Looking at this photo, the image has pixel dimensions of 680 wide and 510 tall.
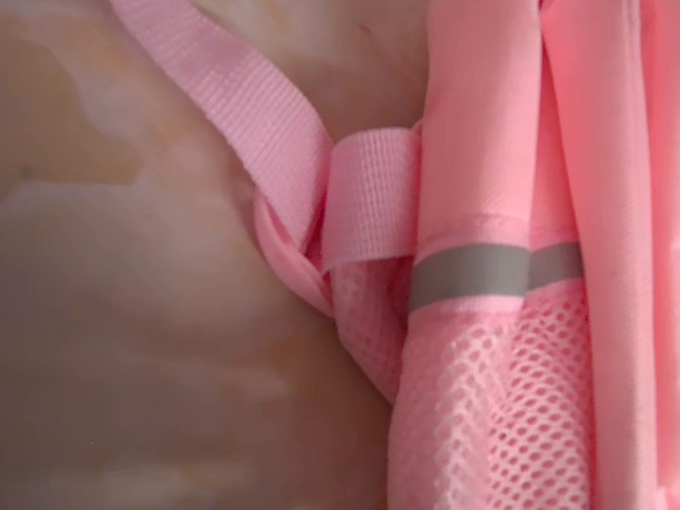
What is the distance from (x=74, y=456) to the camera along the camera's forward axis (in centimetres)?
8.1

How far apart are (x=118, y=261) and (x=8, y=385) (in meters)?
0.025

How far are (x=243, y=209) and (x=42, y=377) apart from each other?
0.047m

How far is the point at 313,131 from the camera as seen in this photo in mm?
110

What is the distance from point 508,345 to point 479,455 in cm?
2.1

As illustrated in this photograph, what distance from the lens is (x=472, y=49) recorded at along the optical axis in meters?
0.099

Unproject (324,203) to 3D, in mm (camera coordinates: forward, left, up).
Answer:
(112, 3, 11)

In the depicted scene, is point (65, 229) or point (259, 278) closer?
point (65, 229)

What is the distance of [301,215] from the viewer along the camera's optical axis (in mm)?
108

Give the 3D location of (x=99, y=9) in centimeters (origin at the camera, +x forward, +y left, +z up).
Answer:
(9.6, 4.3, 4.2)

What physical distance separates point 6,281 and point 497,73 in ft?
0.313

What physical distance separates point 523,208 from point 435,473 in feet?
0.172

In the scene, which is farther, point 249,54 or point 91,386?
point 249,54

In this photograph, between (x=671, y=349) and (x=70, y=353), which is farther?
(x=671, y=349)

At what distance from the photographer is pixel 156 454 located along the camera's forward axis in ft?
0.289

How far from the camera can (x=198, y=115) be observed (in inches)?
4.08

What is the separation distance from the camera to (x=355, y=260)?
0.101 m

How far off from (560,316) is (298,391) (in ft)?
0.212

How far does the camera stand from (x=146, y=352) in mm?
90

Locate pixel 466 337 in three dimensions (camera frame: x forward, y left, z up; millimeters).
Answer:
(82, -25, -15)

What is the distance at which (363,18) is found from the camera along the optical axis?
143 mm
